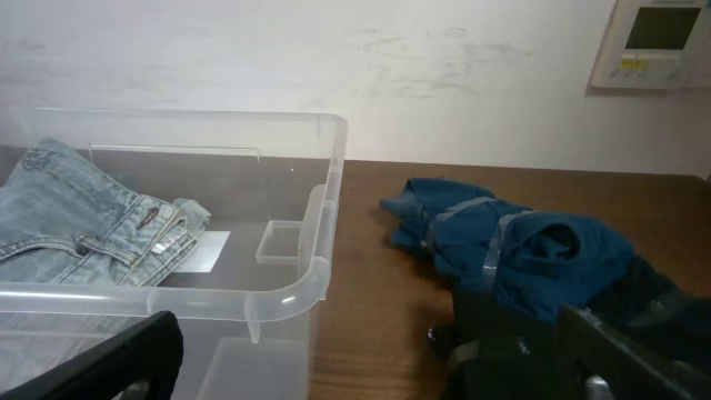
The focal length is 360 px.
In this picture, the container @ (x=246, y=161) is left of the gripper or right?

left

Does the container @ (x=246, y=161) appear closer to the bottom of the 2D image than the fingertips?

no

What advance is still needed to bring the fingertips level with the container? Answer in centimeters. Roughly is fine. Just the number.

31

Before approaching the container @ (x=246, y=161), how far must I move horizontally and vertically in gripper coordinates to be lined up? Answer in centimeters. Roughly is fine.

left by 12, down by 6

